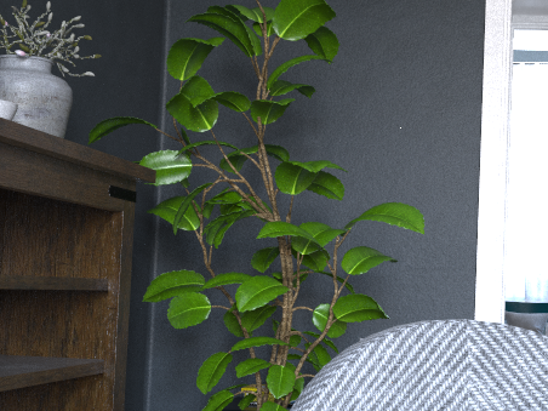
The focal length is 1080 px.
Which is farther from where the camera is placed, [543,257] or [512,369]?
[543,257]

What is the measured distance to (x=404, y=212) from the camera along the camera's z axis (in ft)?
10.2

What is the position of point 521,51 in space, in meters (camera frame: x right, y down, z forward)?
(2.12, -1.32, 9.05)

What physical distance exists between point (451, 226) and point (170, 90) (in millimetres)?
1329

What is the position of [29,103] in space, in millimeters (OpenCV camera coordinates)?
(-603, -253, 2779)

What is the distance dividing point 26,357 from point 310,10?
1.32 metres

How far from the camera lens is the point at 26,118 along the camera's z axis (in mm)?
2779

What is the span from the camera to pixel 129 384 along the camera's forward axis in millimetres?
4384

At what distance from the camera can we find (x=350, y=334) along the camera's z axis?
14.4ft

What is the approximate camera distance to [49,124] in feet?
9.23

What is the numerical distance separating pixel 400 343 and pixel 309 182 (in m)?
2.16

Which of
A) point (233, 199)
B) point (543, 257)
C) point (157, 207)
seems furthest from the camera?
point (543, 257)

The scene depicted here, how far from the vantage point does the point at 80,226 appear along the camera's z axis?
126 inches

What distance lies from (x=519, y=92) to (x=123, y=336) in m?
6.31

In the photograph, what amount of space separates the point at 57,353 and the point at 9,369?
0.46 m

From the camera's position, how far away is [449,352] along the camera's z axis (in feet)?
4.13

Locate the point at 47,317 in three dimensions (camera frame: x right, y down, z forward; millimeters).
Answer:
(-647, 323, 3198)

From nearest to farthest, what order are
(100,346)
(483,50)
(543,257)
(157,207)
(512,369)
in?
(512,369)
(100,346)
(157,207)
(483,50)
(543,257)

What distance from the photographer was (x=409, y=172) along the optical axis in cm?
439

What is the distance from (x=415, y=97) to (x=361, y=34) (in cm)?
35

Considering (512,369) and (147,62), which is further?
(147,62)

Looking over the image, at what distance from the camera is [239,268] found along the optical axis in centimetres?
453
